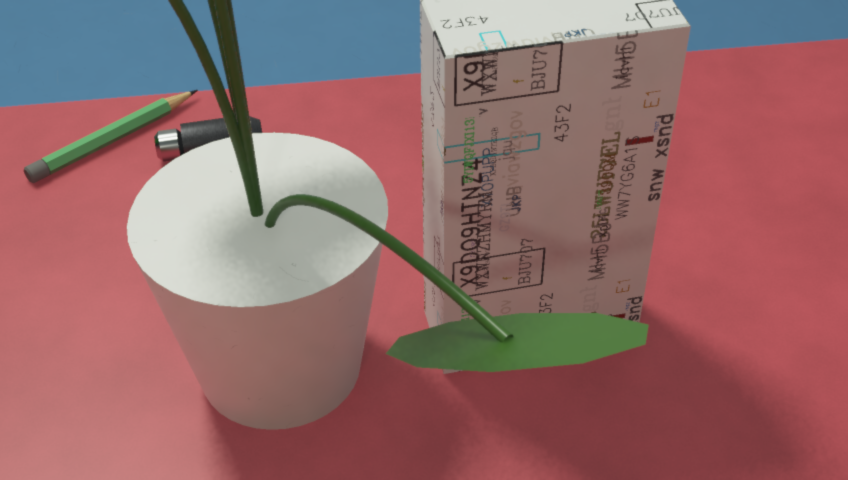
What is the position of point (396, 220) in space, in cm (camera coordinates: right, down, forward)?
(-1.4, -1.0, 56.9)

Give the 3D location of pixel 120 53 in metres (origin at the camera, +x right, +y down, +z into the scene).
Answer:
(-0.511, -0.314, 1.949)

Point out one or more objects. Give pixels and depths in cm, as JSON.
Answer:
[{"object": "box", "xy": [545, 150], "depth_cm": 42.3}]

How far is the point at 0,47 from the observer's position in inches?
77.38

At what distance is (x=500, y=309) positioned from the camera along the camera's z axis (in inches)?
18.74

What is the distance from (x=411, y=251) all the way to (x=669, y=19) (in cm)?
13.1

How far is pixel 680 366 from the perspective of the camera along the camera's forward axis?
0.499m

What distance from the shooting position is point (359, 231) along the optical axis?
0.433 meters

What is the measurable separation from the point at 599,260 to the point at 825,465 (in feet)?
0.396

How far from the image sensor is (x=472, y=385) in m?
0.492

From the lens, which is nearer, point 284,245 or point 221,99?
point 221,99

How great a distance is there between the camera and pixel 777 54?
0.670m

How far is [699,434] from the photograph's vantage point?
0.473 meters

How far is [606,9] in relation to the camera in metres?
0.405

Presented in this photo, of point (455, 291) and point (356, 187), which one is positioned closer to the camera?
point (455, 291)

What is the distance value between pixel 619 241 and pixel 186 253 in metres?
0.170

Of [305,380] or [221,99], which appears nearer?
[221,99]

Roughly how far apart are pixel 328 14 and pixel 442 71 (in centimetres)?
168.2
